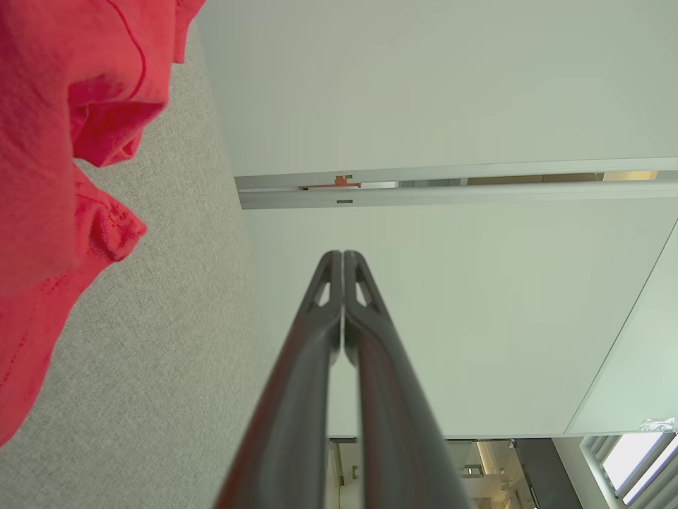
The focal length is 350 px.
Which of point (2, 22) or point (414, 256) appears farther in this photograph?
point (414, 256)

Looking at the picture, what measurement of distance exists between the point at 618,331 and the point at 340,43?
39.41 inches

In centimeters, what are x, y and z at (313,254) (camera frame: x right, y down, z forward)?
(-5.9, 0.0, 81.2)

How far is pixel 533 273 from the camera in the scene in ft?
2.714

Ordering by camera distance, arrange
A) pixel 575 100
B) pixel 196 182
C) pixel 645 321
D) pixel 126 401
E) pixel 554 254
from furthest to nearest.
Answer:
pixel 645 321, pixel 554 254, pixel 575 100, pixel 196 182, pixel 126 401

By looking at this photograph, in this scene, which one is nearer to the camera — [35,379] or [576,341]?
[35,379]

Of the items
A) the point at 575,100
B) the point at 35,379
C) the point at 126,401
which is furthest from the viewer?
the point at 575,100

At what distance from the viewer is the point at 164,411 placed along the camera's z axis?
0.242 meters

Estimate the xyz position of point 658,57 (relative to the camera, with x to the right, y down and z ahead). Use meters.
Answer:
(0.569, -0.349, 0.586)

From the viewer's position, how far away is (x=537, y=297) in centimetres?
86.5

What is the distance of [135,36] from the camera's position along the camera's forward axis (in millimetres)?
101

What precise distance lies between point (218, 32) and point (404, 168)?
16.81 inches

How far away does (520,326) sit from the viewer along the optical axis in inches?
36.09

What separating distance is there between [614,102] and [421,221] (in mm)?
417

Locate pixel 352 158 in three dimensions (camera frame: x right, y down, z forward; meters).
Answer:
(0.027, -0.198, 0.702)

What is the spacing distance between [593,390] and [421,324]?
2.032 ft

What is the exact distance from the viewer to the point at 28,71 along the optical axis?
74 millimetres

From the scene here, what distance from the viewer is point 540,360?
0.983 m

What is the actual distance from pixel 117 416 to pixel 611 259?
980mm

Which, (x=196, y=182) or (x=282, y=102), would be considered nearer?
(x=196, y=182)

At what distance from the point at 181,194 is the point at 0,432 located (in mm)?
189

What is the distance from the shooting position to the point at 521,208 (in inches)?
29.30

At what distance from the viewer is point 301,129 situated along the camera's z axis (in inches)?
26.48
